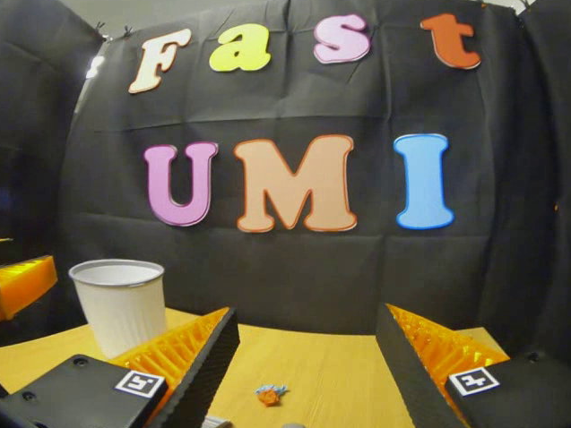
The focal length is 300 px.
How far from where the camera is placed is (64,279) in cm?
89.0

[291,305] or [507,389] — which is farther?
[291,305]

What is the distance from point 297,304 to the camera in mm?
733

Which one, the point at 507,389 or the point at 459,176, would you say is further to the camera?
the point at 459,176

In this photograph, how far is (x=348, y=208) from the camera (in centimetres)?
70.5

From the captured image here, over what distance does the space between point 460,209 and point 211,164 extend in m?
0.67

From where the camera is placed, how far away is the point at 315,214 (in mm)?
723

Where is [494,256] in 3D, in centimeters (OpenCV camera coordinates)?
(54.5, 13.1, 62.9)

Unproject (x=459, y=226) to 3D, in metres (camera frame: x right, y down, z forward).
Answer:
(0.431, 0.035, 0.644)

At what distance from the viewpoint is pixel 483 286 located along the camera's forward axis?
0.63 meters

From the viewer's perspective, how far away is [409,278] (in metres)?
0.67

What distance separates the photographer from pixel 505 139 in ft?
1.97

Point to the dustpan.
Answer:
(211, 426)

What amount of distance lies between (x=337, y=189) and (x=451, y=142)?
0.33 m

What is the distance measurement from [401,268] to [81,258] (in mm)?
1056

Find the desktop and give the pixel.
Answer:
(345,387)

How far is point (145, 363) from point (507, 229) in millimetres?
835

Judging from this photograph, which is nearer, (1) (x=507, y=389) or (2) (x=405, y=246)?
(1) (x=507, y=389)

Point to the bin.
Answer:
(122, 304)

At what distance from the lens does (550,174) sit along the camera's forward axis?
590mm
